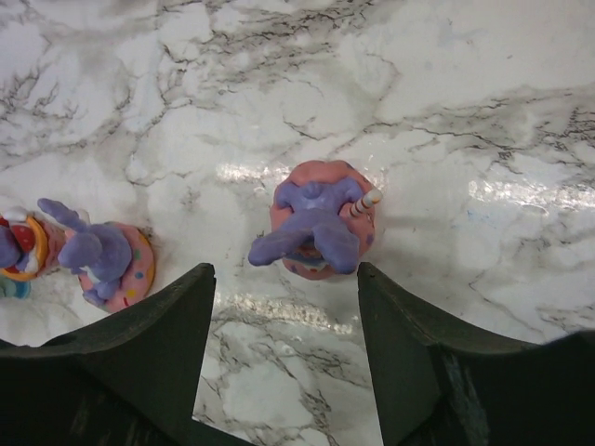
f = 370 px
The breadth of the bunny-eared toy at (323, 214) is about 56 mm.
